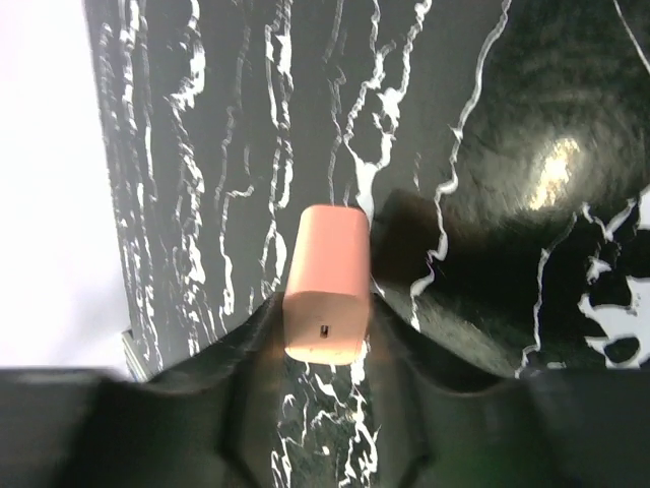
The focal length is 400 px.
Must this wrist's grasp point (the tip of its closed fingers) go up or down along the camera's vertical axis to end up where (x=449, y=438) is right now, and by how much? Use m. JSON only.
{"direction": "down", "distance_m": 0.017}

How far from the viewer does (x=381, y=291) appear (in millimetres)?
168

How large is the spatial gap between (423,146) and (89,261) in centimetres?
56.8

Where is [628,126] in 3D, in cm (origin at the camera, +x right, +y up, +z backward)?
(7.0, 2.8, -9.2)

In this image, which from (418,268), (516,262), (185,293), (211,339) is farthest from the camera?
(185,293)

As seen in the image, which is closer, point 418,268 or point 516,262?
point 516,262

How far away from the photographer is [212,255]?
0.964 ft

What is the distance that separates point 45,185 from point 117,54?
0.744 ft

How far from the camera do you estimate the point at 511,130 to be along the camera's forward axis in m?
0.112

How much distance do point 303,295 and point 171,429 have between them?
0.223ft

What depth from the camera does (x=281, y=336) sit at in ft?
0.450

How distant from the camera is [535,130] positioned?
0.107m

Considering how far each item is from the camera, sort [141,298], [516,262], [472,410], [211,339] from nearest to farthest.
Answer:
[472,410] < [211,339] < [516,262] < [141,298]

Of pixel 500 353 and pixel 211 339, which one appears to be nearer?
pixel 211 339

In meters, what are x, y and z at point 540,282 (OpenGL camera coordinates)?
(0.062, -0.010, -0.116)

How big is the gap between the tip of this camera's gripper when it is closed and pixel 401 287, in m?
0.032

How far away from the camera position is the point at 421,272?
149mm

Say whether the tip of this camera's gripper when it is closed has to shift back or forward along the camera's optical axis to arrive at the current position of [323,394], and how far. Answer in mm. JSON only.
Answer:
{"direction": "forward", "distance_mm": 75}

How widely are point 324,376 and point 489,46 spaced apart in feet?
0.570

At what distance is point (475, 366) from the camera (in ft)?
0.259

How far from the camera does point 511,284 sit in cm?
12.3

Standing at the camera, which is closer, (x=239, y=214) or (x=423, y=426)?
(x=423, y=426)

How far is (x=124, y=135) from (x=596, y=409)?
17.06 inches

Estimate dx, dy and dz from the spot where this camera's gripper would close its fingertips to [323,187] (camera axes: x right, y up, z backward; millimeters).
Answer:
(-1, 47, -30)

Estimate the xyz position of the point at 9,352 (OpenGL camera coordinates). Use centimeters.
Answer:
(-45.0, -14.6, -55.4)

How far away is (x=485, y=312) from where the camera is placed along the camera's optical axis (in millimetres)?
132

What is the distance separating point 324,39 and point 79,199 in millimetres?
478
